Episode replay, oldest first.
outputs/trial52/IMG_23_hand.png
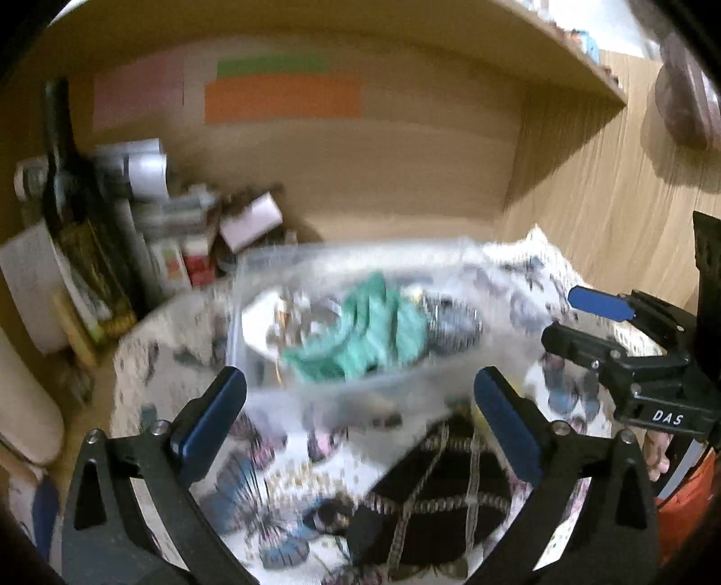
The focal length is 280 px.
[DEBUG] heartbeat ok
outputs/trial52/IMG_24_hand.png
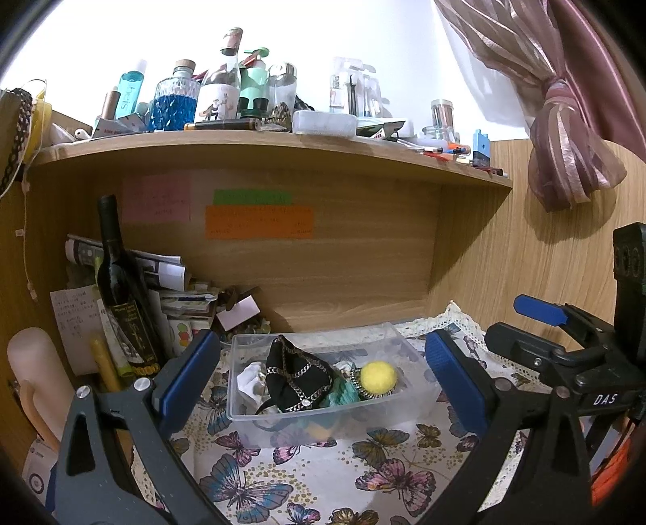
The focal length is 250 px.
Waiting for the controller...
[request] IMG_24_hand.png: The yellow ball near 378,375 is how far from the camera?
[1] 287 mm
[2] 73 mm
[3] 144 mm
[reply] [1] 287 mm
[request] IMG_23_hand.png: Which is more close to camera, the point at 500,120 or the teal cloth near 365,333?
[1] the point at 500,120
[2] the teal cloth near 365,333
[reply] [2] the teal cloth near 365,333
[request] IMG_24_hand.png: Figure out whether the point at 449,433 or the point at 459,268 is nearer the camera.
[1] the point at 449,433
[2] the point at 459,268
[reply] [1] the point at 449,433
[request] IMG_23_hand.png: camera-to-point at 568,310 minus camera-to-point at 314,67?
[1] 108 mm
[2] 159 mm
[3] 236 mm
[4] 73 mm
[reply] [4] 73 mm
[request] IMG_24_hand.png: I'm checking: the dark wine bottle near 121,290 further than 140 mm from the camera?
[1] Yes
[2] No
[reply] [1] Yes
